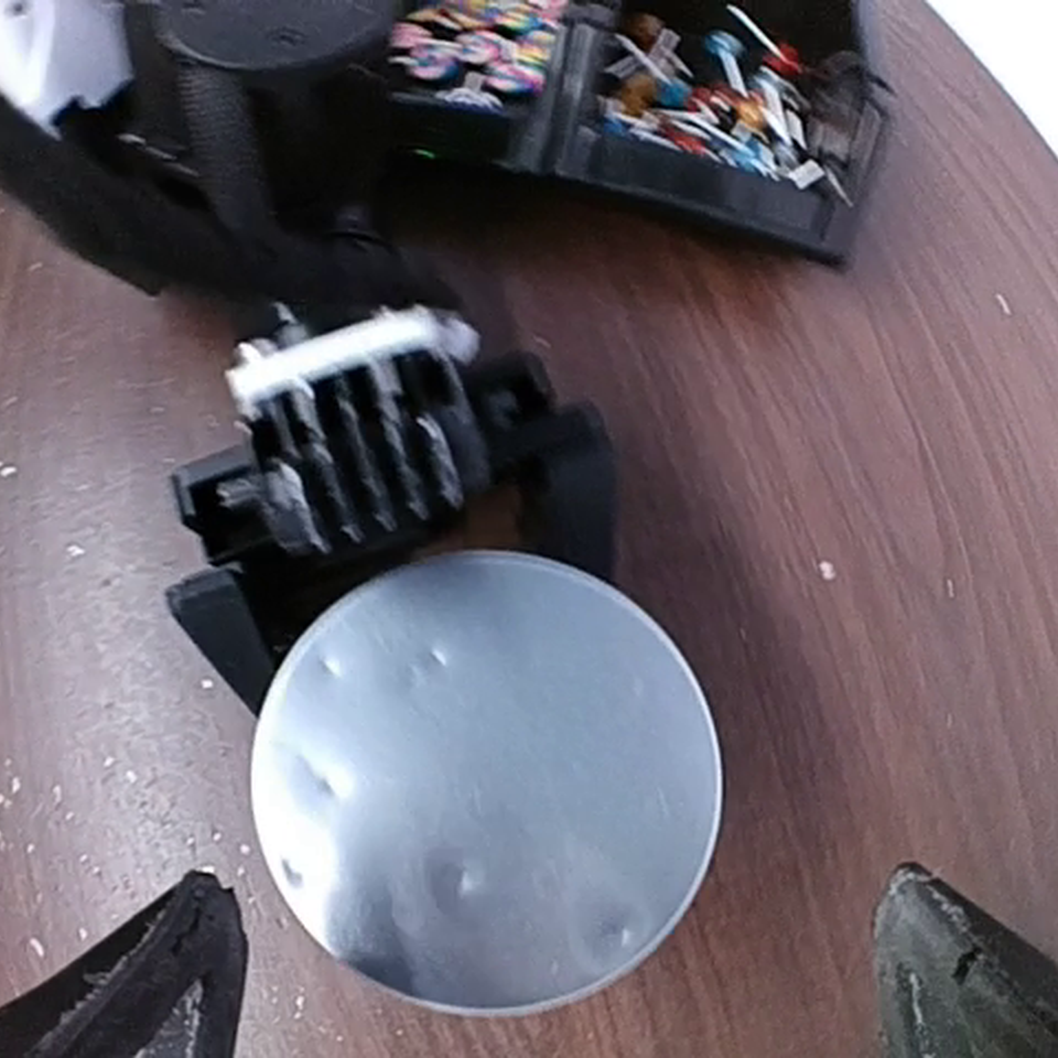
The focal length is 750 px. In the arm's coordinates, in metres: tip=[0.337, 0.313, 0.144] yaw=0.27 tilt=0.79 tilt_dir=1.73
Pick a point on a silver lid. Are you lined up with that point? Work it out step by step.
Silver lid: at (486, 750)
Going straight down, the gripper lands at: (539, 900)
Gap right in the image ≈ -0.009 m
Gap up in the image ≈ 0.026 m
Image right, in the arm's axes = (cos(yaw), sin(yaw)) = (cos(0.27), sin(0.27)) = (0.964, 0.267)
Image up, in the arm's axes = (-sin(yaw), cos(yaw)) = (-0.267, 0.964)
Move = gap right · image right + gap up · image up = -0.009 · (0.964, 0.267) + 0.026 · (-0.267, 0.964) = (-0.016, 0.023) m
Target = tip + move = (0.337, 0.313) + (-0.016, 0.023) = (0.321, 0.336) m
Distance to move = √((-0.016)² + 0.023²) = 0.028 m
Lined up (within 0.02 m)? 0.028 ≥ 0.02, so no
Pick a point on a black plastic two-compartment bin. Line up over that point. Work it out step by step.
Black plastic two-compartment bin: at (556, 133)
Going straight down, the gripper lands at: (539, 900)
Gap right in the image ≈ 0.014 m
Gap up in the image ≈ 0.241 m
Image right, in the arm's axes = (cos(yaw), sin(yaw)) = (cos(0.27), sin(0.27)) = (0.964, 0.267)
Image up, in the arm's axes = (-sin(yaw), cos(yaw)) = (-0.267, 0.964)
Move = gap right · image right + gap up · image up = 0.014 · (0.964, 0.267) + 0.241 · (-0.267, 0.964) = (-0.051, 0.236) m
Target = tip + move = (0.337, 0.313) + (-0.051, 0.236) = (0.286, 0.549) m
Distance to move = √((-0.051)² + 0.236²) = 0.241 m
Lined up before the move (within 0.02 m)? 0.241 ≥ 0.02, so no
